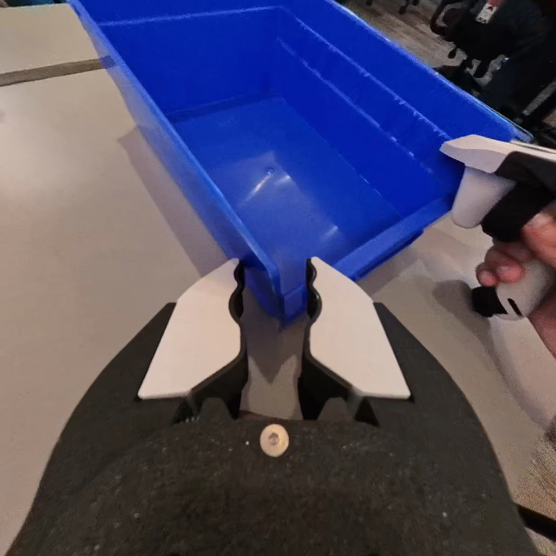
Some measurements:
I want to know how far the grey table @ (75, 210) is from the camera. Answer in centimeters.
approx. 20.5 centimeters
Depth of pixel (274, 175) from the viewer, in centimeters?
approx. 25.4 centimeters
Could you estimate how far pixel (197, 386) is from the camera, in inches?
approx. 2.5 inches
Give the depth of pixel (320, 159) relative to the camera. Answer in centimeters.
approx. 27.3 centimeters
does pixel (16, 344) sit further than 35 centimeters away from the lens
nope
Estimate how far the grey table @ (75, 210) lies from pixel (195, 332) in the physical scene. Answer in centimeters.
approx. 21.1 centimeters
